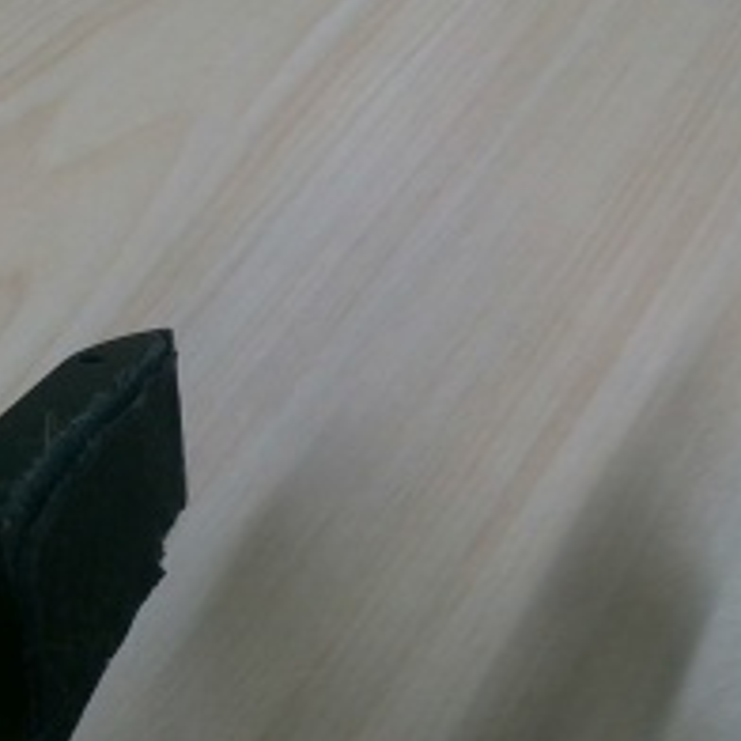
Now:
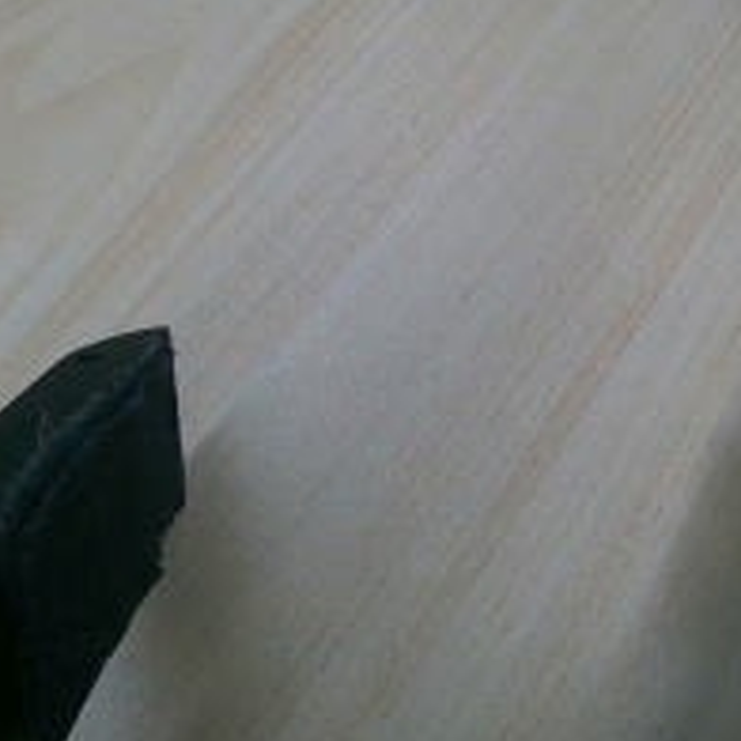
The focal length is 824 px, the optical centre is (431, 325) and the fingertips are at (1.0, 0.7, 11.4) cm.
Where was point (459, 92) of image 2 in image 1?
[445, 159]
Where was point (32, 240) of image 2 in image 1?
[60, 296]
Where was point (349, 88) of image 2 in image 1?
[346, 153]
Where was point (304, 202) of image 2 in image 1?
[306, 264]
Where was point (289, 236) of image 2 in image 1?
[293, 295]
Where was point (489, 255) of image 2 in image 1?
[471, 316]
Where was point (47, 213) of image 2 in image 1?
[73, 270]
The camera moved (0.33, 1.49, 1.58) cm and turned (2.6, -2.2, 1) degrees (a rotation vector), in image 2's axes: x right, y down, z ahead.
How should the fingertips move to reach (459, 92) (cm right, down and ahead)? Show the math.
Match in image 1: (445, 159)
Lens distortion: small
With the camera's turn undone = (445, 159) rotated by (-2.6, 2.2, -1) degrees = (474, 197)
Disparity in y = 197 - 92 = 105 px
Pixels from centre = 197 - 325 = -128 px
Depth = (focal length * move down - pixels from centre * move ahead) / disparity = (824 * 1.49 - (-128) * 1.58) / 105 = (1227.76 - (-202.24)) / 105 = 1430 / 105 = 13.6 cm
Right of the camera = (x - centre x) * depth / focal length = (459 - 431) * 13.6 / 824 = 0.5 cm
Down from the camera = (y - centre y) * depth / focal length = (92 - 325) * 13.6 / 824 = -3.8 cm
From the fingertips = (right, down, depth) - fingertips = (0.5, -3.8, 13.6) - (1.0, 0.7, 11.4) = (-0.5, -4.5, 2.2) cm
Between the fingers? no
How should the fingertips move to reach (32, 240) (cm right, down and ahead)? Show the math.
Match in image 1: (60, 296)
Lens distortion: small
With the camera's turn undone = (60, 296) rotated by (-2.6, 2.2, -1) degrees = (97, 340)
Disparity in y = 340 - 240 = 100 px
Pixels from centre = 340 - 325 = 15 px
Depth = (focal length * move down - pixels from centre * move ahead) / disparity = (824 * 1.49 - 15 * 1.58) / 100 = (1227.76 - 23.7) / 100 = 1204.06 / 100 = 12.0 cm
Right of the camera = (x - centre x) * depth / focal length = (32 - 431) * 12.0 / 824 = -5.8 cm
Down from the camera = (y - centre y) * depth / focal length = (240 - 325) * 12.0 / 824 = -1.2 cm
From the fingertips = (right, down, depth) - fingertips = (-5.8, -1.2, 12.0) - (1.0, 0.7, 11.4) = (-6.8, -1.9, 0.6) cm
Between the fingers? no
